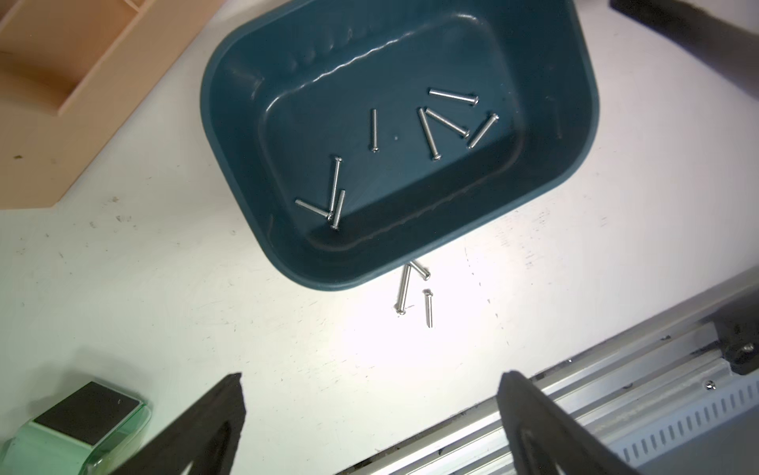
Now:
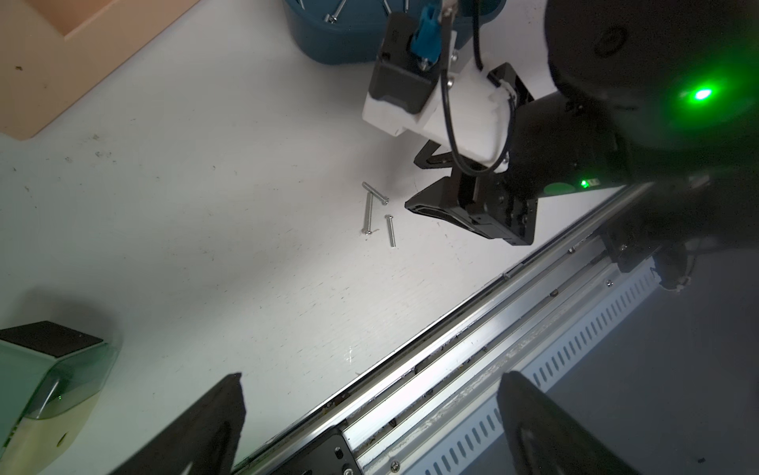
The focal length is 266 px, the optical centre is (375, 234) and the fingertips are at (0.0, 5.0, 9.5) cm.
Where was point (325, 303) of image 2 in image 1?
[348, 380]
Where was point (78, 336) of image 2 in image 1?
[117, 403]
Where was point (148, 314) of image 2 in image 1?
[177, 379]
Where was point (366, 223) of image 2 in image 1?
[399, 299]
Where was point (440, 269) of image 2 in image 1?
[484, 352]
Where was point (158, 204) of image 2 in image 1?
[180, 272]
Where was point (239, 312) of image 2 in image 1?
[260, 383]
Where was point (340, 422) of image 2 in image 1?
out of view
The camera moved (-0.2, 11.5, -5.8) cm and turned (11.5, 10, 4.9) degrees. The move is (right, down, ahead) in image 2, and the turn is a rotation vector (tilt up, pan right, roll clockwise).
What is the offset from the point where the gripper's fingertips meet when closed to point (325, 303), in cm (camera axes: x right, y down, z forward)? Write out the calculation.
Match in image 1: (348, 380)
Lens distortion: small
Corrected for the turn = (348, 380) rotated by (-11.5, -10, -4.9) degrees = (309, 470)
Parallax in y = 470 − 303 = 167 px
Pixels from centre = 470 − 234 = 236 px
Depth = (focal length × move down − pixels from centre × move ahead) ÷ parallax = (266 × 11.5 − 236 × (-5.8)) ÷ 167 = (3059 − (-1368.8)) ÷ 167 = 4427.8 ÷ 167 = 26.5 cm
Right of the camera ≈ -5.0 cm
Down from the camera ≈ 6.4 cm
Offset = (right, down, depth) − fingertips = (-5.0, 6.4, 26.5) − (0.0, 5.0, 9.5) = (-5.0, 1.4, 17.0) cm
Between the fingers? no
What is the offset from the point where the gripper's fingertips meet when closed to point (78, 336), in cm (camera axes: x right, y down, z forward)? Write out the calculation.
Match in image 1: (117, 403)
Lens distortion: small
Corrected for the turn = (117, 403) rotated by (-11.5, -10, -4.9) degrees = (-43, 589)
Parallax in y = 589 − 336 = 253 px
Pixels from centre = 589 − 234 = 355 px
Depth = (focal length × move down − pixels from centre × move ahead) ÷ parallax = (266 × 11.5 − 355 × (-5.8)) ÷ 253 = (3059 − (-2059)) ÷ 253 = 5118 ÷ 253 = 20.2 cm
Right of the camera ≈ -22.6 cm
Down from the camera ≈ 7.3 cm
Offset = (right, down, depth) − fingertips = (-22.6, 7.3, 20.2) − (0.0, 5.0, 9.5) = (-22.6, 2.3, 10.7) cm
Between the fingers? no
